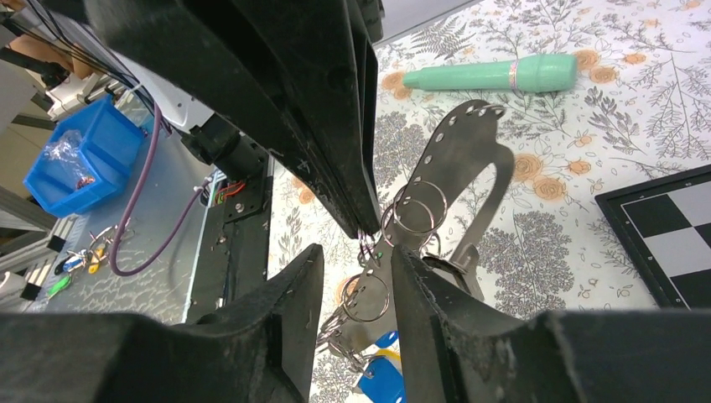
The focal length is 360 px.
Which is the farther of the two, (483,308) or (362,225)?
(362,225)

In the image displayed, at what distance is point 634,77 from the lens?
0.41 m

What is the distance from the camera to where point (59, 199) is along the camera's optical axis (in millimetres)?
749

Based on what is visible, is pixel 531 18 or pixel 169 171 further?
pixel 169 171

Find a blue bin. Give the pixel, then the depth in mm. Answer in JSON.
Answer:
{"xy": [71, 160], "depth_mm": 734}

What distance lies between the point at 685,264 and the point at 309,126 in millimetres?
318

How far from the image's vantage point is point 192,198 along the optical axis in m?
0.62

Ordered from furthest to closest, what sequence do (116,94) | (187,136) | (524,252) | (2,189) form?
1. (2,189)
2. (116,94)
3. (187,136)
4. (524,252)

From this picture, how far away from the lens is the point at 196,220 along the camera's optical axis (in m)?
0.59

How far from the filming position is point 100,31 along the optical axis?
0.07 metres

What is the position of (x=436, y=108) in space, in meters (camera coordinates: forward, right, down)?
(0.517, 0.110, -0.138)

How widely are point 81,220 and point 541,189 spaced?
2.858ft

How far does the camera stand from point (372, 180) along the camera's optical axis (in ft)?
0.51

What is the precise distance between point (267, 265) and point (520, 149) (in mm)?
347

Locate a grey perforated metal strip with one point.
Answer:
(464, 154)

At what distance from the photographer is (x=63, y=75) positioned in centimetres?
120.7

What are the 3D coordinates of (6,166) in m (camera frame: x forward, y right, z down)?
(2.140, -2.102, -0.232)

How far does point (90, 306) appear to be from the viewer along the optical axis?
22.88 inches

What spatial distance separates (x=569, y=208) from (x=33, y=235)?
2.86m
